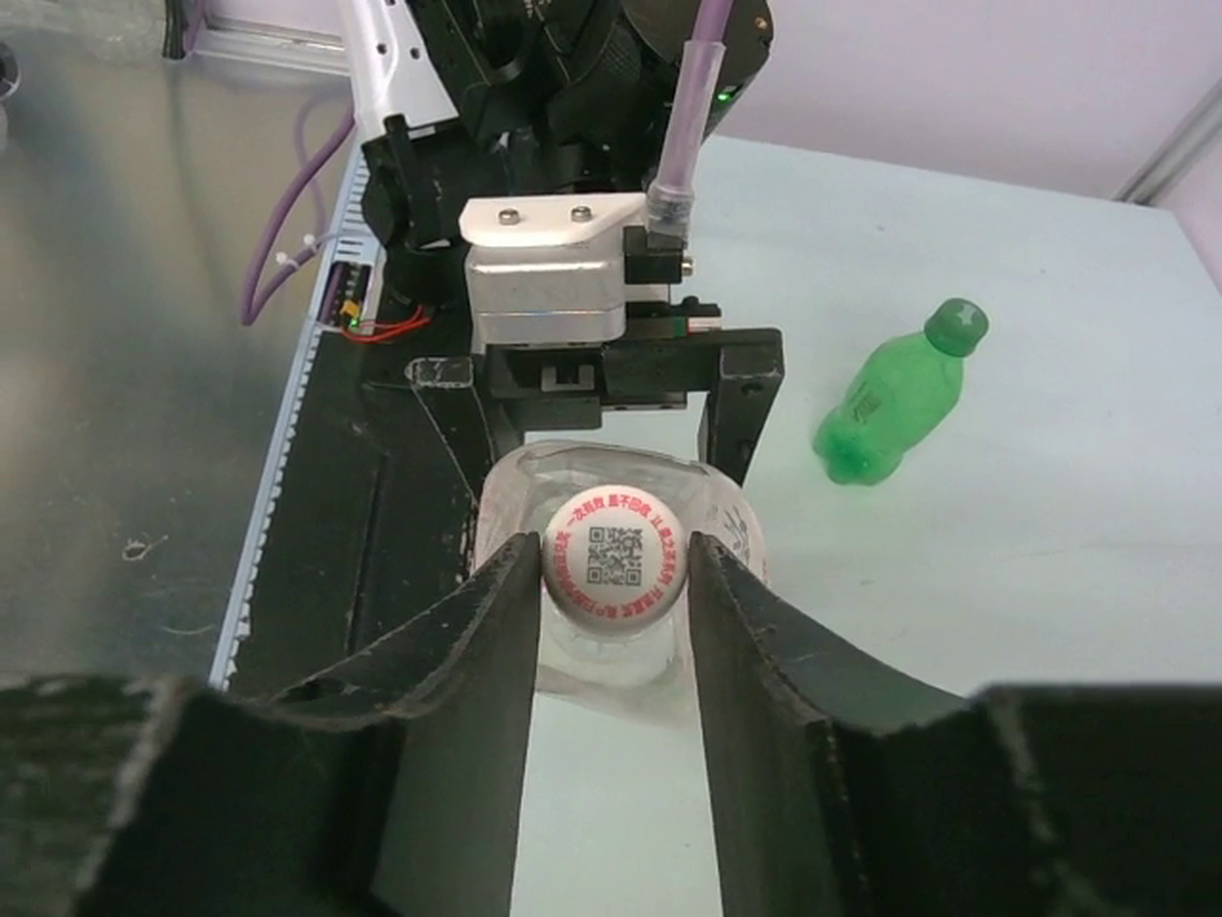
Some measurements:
Query: From the camera's viewpoint, on which side of the white bottle cap at (613, 543) is the green bottle at (909, 383) located: left or right?
Result: right
Query: Scanning the image right to left, which of the green cap at (957, 325) or the white bottle cap at (613, 543) would the arm reach last?
Result: the white bottle cap
Query: If pixels are streamed from the bottom row upward, does the white bottle cap at (613, 543) arrive after the green cap at (957, 325)?
Result: no
Query: A slot cut to match the width of the green bottle at (909, 383) is used for the green cap at (957, 325). Is the slot too wide or too narrow for it?
Result: too wide
Query: Photographed from the same distance, which would take up more pixels in the image, the green bottle at (909, 383) or the green cap at (957, 325)?
Result: the green bottle
Query: Rejecting the object shown higher in the frame, which of the white bottle cap at (613, 543) or the green bottle at (909, 383) would be chosen?
Result: the white bottle cap
